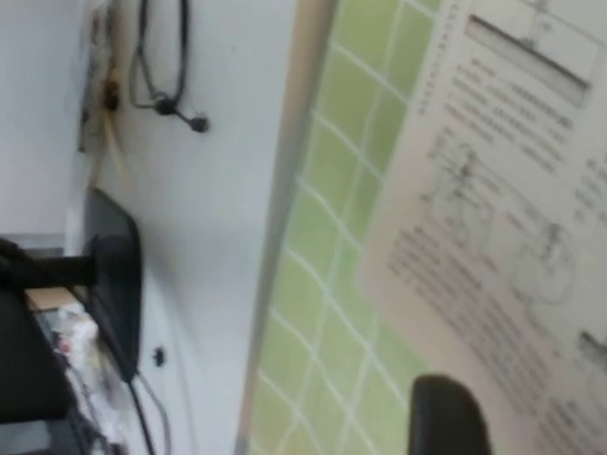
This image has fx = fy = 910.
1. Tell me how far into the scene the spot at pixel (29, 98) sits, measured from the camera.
1.27 meters.
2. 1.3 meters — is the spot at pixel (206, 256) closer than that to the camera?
Yes.
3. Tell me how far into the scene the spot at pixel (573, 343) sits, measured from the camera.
0.28 meters.
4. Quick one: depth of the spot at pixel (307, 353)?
0.52 meters.
